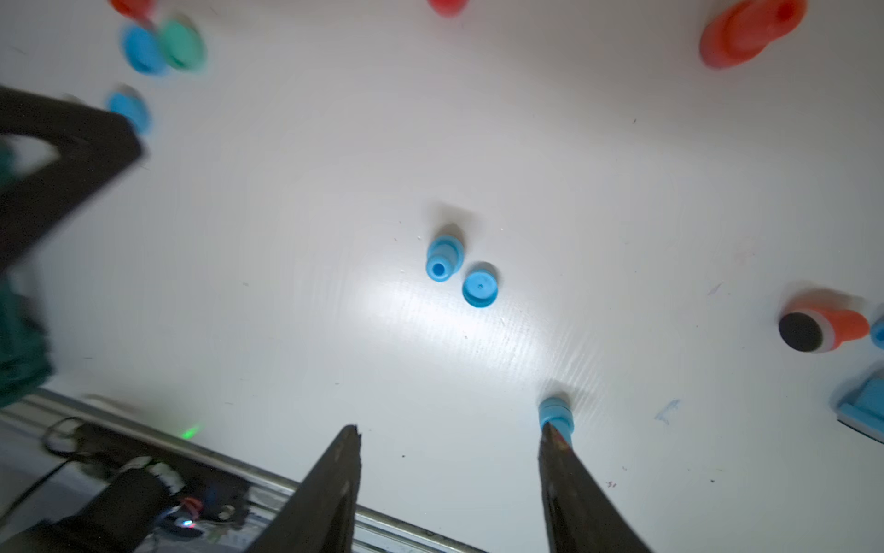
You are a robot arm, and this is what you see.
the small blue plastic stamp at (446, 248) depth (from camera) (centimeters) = 21.4
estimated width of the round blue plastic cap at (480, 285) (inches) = 1.0
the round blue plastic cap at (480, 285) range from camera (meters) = 0.231
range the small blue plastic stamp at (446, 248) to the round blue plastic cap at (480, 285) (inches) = 1.5
